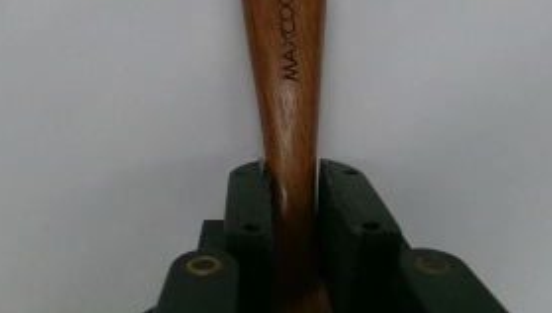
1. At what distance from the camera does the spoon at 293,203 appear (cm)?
9.1 cm
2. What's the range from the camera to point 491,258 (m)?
0.116 m
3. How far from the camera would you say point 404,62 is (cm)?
12.2 cm
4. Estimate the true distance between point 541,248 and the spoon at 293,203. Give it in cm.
7.3 cm
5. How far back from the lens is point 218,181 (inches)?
4.4 in
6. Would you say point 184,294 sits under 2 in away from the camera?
nope
